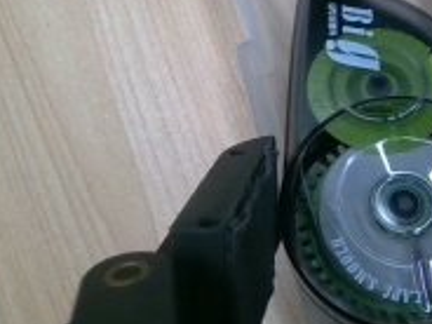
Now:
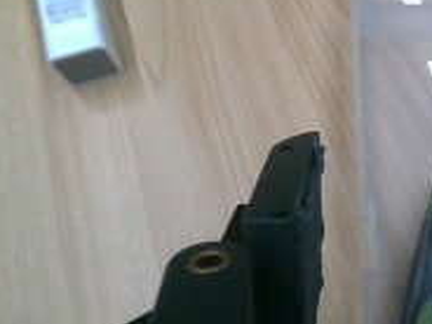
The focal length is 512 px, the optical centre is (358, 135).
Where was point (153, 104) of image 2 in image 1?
out of view
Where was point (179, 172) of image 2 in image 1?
out of view
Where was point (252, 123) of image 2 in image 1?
out of view
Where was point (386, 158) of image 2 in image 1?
out of view
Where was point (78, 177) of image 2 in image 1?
out of view
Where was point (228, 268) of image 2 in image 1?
on the gripper
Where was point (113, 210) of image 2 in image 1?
out of view
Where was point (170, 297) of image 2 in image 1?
on the gripper
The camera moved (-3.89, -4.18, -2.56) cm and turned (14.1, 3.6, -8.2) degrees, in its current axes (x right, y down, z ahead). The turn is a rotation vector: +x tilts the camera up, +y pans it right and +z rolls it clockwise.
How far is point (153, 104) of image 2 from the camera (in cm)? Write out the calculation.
Match in image 1: out of view, so can't triangulate
Depth by eye ≈ 18.5 cm
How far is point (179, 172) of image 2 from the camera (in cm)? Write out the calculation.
Match in image 1: out of view, so can't triangulate
Depth by eye ≈ 17.4 cm
